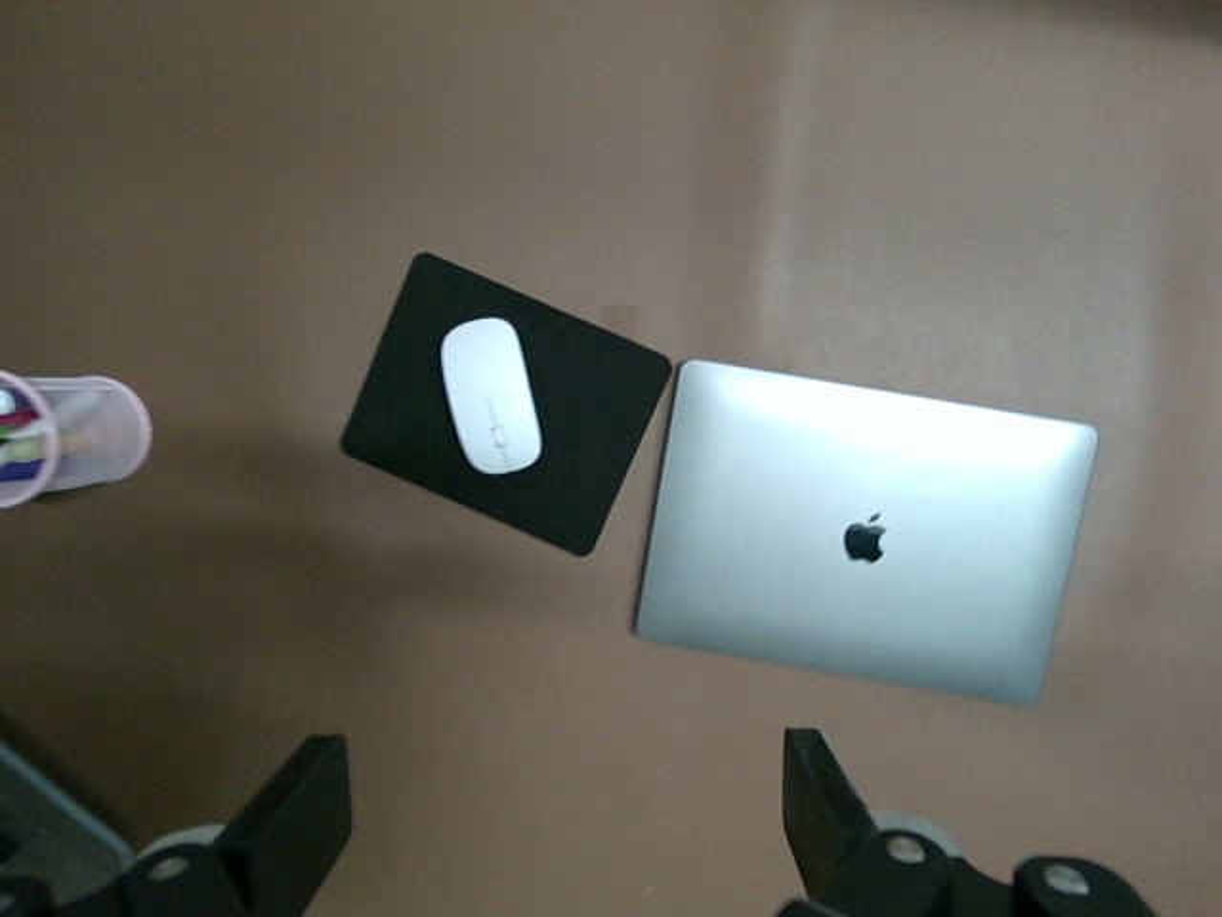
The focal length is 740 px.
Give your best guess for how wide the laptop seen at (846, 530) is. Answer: That'd be about 21.1 centimetres.
